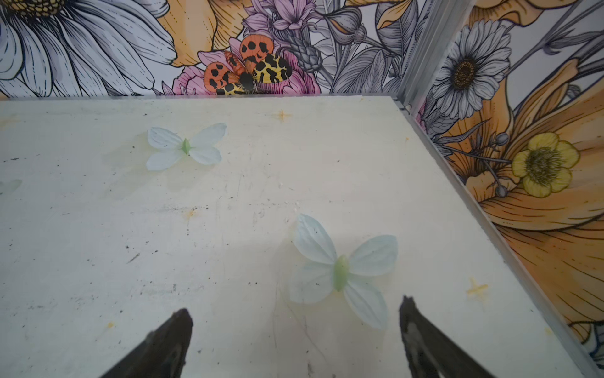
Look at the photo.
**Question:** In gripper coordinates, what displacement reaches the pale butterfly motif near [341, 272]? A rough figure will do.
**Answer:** The gripper should go 4 cm right, 6 cm down and 8 cm forward.

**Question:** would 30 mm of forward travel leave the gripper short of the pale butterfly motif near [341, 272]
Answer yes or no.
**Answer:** Yes

